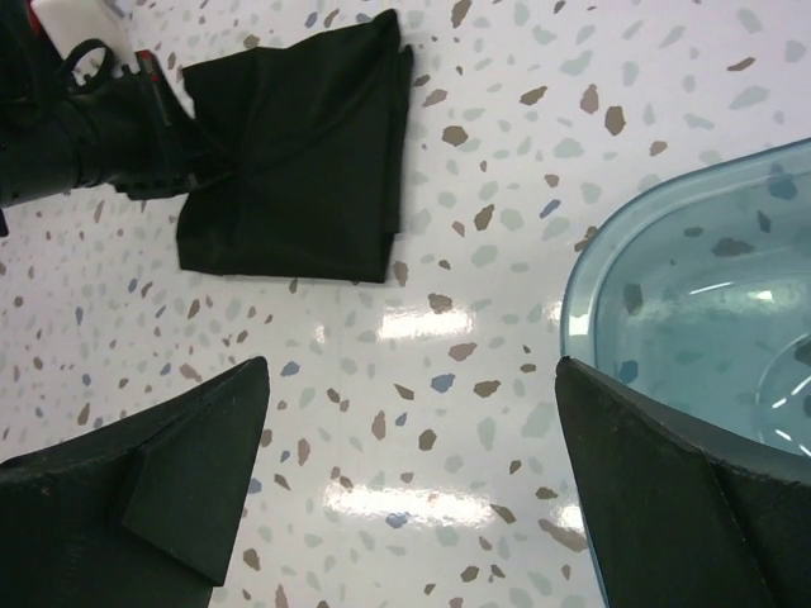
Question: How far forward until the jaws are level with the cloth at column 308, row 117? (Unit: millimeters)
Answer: Approx. 312 millimeters

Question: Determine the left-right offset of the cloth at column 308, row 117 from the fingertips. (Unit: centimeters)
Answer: Left 9.0 centimeters

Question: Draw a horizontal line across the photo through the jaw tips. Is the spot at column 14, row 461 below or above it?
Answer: Below

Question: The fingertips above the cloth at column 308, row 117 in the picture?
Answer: No

